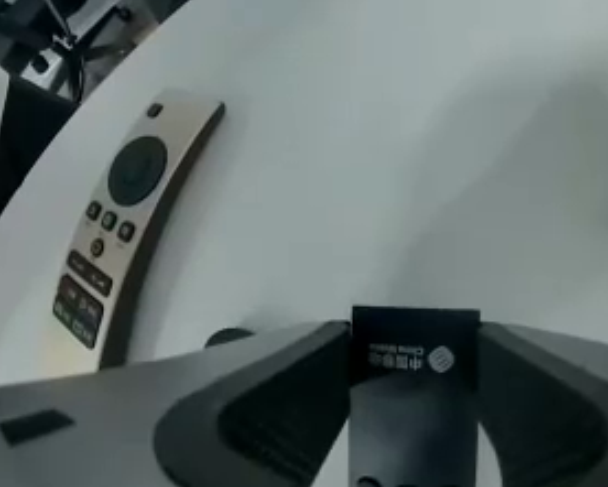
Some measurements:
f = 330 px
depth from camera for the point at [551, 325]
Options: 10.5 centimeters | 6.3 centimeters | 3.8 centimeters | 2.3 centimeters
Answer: 10.5 centimeters
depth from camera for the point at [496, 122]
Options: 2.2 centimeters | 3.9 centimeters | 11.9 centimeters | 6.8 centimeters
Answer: 11.9 centimeters
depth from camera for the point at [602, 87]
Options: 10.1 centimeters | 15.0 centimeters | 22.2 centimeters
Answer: 10.1 centimeters
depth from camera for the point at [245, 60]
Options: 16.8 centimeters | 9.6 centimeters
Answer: 16.8 centimeters
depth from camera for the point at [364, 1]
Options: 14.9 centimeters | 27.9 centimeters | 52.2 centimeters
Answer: 14.9 centimeters
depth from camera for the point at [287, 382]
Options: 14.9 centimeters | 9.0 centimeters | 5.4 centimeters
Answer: 9.0 centimeters
